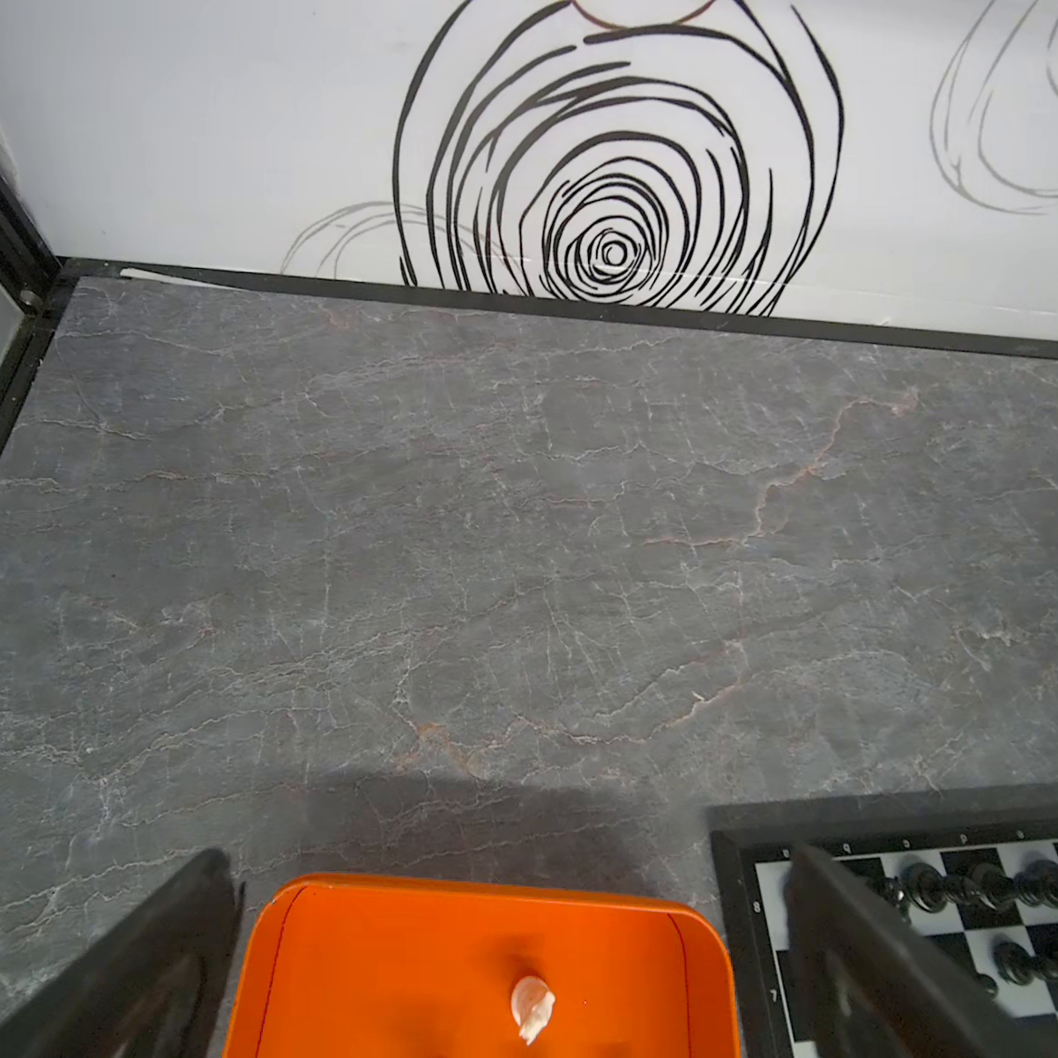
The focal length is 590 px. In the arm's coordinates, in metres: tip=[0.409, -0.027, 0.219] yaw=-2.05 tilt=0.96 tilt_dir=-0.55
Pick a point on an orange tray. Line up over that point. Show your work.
Orange tray: pixel (387, 967)
Spot straight below the gripper: (468, 880)
Offset right in the picture ~ -0.033 m
Offset up in the picture ~ -0.032 m
Picture right, in the arm's axes = (cos(yaw), sin(yaw)) = (cos(-2.05), sin(-2.05)) = (-0.461, -0.887)
Picture up, in the arm's axes = (-sin(yaw), cos(yaw)) = (0.887, -0.461)
Move = offset right * picture right + offset up * picture up = -0.033 * (-0.461, -0.887) + (-0.032) * (0.887, -0.461) = (-0.013, 0.044) m
New position = tip + move = (0.409, -0.027) + (-0.013, 0.044) = (0.396, 0.017) m
Length of the move = sqrt((-0.013)**2 + 0.044**2) = 0.046 m
Lined up before moving (within 0.02 m)? 0.046 >= 0.02, so no
